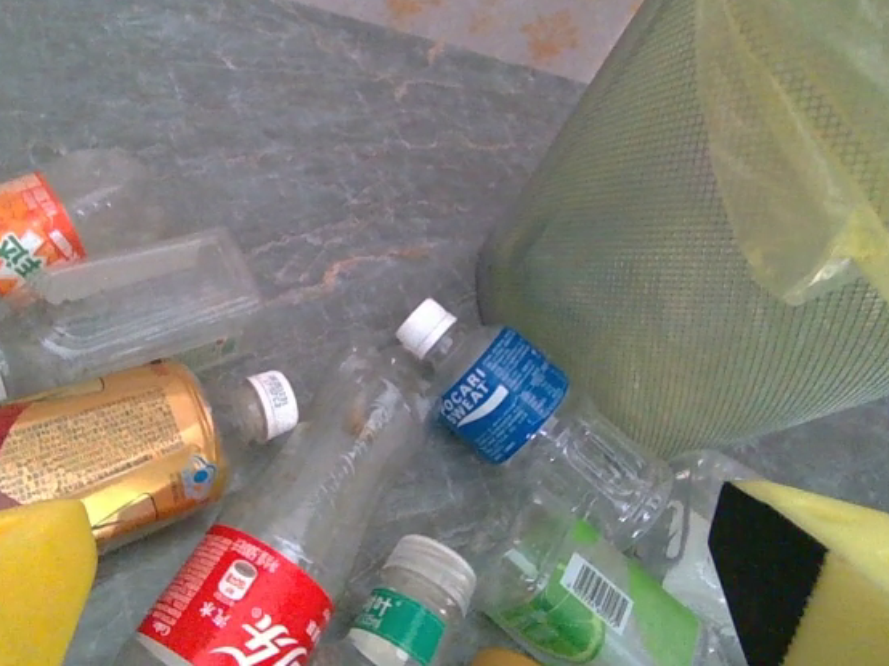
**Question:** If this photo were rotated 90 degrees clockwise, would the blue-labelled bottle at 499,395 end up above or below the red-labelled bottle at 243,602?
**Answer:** below

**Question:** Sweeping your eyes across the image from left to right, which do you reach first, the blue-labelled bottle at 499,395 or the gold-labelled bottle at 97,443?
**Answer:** the gold-labelled bottle

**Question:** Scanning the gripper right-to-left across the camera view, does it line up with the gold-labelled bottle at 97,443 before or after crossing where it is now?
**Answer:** after

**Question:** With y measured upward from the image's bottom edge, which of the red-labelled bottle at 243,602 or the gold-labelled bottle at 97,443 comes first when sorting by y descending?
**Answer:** the gold-labelled bottle

